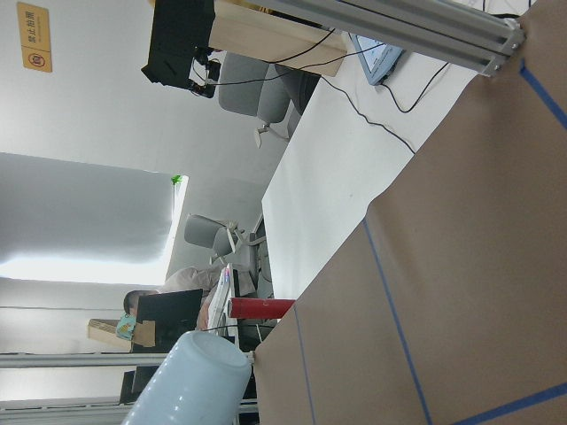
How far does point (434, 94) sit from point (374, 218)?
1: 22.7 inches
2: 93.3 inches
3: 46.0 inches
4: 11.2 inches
4
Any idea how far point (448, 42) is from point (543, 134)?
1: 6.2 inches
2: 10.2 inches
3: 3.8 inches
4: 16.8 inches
1
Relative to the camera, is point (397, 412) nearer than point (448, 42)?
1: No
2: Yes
1
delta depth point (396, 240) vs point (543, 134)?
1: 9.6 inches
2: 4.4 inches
1
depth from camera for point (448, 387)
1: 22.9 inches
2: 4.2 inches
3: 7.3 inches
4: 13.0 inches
1
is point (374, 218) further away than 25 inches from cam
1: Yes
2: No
1
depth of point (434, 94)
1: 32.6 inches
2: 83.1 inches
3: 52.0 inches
1
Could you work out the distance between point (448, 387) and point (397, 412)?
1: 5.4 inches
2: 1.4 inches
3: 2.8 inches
1
